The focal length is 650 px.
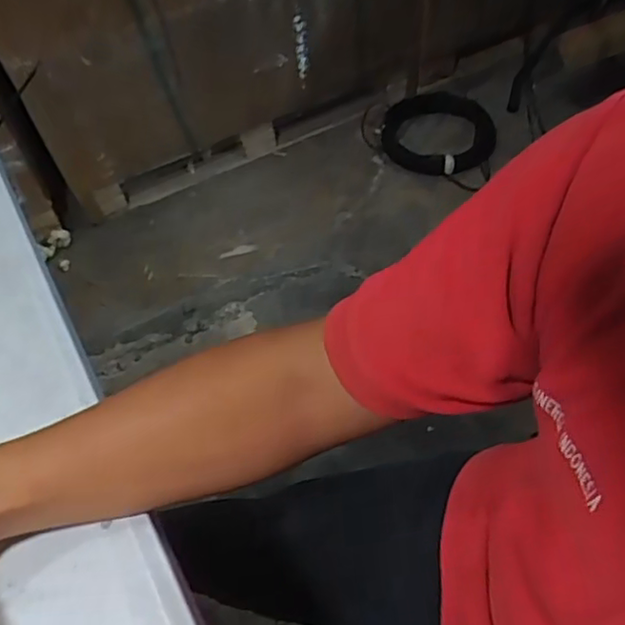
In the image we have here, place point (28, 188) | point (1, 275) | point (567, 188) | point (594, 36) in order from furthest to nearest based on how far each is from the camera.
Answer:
1. point (28, 188)
2. point (594, 36)
3. point (1, 275)
4. point (567, 188)

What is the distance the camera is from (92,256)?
1.606 metres

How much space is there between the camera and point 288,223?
65.10 inches

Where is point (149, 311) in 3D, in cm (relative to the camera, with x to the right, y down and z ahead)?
(-37.8, -0.3, 150.6)

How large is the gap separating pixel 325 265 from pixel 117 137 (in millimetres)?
582

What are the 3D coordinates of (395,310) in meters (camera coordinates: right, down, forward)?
(0.050, -0.001, 0.389)

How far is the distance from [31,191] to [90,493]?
1.295 meters

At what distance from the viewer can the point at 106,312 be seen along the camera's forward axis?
1497mm

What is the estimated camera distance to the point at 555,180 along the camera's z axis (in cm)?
29.8

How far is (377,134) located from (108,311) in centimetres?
83.2

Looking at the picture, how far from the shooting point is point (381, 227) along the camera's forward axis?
157.2 cm

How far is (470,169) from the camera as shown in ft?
5.432

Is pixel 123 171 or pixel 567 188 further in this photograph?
pixel 123 171

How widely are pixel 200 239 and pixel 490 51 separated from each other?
1.004 m

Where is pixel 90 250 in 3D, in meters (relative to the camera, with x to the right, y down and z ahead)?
(-0.552, -0.155, 1.614)

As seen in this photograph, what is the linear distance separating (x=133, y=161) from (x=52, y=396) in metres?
1.209

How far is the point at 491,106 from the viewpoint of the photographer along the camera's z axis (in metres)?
1.840

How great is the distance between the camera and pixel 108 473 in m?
0.410

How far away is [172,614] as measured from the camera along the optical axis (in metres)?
0.401

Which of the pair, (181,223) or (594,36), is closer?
(594,36)

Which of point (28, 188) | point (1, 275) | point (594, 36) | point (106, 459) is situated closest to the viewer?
point (106, 459)

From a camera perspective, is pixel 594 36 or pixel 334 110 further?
pixel 334 110

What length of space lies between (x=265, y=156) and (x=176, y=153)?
23.3 cm
